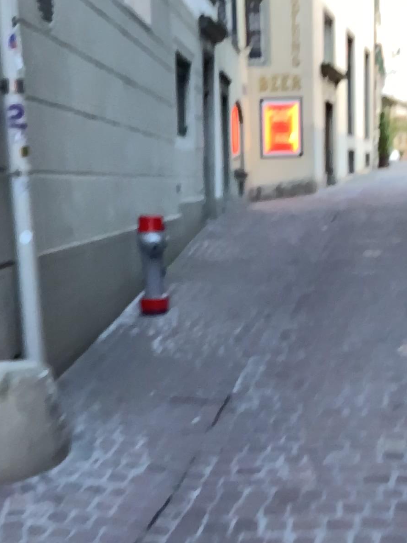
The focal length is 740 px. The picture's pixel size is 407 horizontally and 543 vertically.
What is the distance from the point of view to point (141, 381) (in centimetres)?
423

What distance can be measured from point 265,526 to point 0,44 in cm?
243

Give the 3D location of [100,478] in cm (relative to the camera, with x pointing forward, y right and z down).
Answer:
(313, -43, 87)

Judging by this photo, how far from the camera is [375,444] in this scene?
127 inches

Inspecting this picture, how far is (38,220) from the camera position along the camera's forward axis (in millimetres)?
3923

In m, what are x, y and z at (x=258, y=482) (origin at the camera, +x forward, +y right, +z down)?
(2.99, 0.22, 0.85)

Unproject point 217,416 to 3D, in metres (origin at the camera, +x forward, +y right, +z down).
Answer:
(3.69, 0.07, 0.72)

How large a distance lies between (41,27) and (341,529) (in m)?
3.21

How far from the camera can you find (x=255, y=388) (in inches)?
157

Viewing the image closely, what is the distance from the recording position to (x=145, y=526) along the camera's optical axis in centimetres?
274

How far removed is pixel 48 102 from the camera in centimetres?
433

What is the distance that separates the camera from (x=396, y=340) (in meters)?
4.53

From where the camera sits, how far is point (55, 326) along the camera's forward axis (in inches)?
170

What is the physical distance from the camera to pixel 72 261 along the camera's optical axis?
15.1 ft
